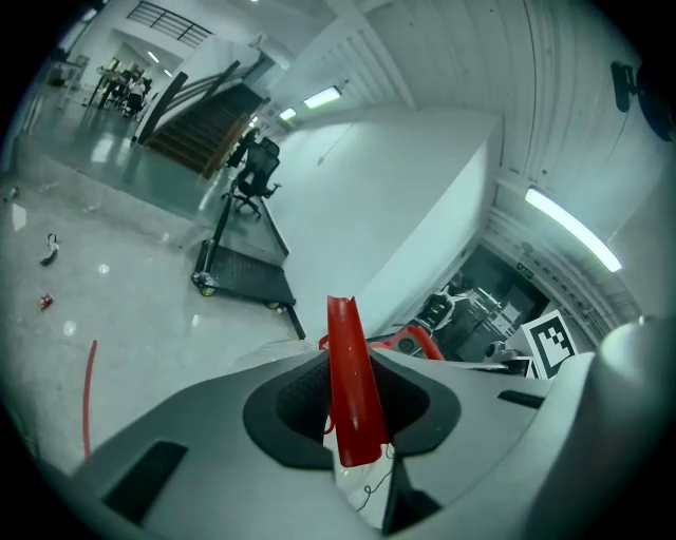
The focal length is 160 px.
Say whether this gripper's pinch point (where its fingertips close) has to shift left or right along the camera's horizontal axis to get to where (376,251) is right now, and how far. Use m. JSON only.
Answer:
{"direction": "right", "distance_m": 0.257}

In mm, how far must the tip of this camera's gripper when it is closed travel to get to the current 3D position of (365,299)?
1163

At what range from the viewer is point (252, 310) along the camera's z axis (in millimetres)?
1270

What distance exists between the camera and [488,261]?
2.58 meters

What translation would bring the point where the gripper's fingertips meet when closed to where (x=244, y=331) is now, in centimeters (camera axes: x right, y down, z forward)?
(-72.8, 39.1, 94.0)

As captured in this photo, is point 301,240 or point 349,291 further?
point 301,240

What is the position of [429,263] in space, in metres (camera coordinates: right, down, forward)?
(0.929, -0.098, 1.562)

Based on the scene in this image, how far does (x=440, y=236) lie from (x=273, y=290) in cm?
164.6

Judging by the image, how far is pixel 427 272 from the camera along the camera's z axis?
1.70 m

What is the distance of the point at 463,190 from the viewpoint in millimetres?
1078

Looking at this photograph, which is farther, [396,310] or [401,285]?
[396,310]

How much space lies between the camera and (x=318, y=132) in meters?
2.68

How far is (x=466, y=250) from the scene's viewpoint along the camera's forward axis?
2346 mm

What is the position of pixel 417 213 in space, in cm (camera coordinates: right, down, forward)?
(55.0, -42.4, 105.0)

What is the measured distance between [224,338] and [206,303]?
12.38 inches

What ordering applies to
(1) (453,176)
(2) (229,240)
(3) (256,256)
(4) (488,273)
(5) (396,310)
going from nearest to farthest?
(1) (453,176) < (2) (229,240) < (3) (256,256) < (5) (396,310) < (4) (488,273)

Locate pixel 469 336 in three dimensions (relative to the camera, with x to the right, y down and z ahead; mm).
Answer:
(2459, 1242, 2466)

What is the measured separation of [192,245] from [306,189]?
1582 mm

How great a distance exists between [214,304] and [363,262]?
1.20 meters

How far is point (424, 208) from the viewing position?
3.384 ft

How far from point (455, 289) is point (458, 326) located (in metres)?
1.45

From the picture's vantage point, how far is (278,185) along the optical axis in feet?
7.18

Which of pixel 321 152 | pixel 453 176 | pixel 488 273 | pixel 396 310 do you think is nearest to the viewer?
pixel 453 176

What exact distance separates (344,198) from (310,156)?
5.460 ft

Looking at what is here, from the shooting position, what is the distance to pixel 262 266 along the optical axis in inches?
63.04

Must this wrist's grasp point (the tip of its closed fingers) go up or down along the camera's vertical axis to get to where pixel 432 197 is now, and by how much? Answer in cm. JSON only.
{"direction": "up", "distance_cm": 59.5}

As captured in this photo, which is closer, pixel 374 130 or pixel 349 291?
pixel 349 291
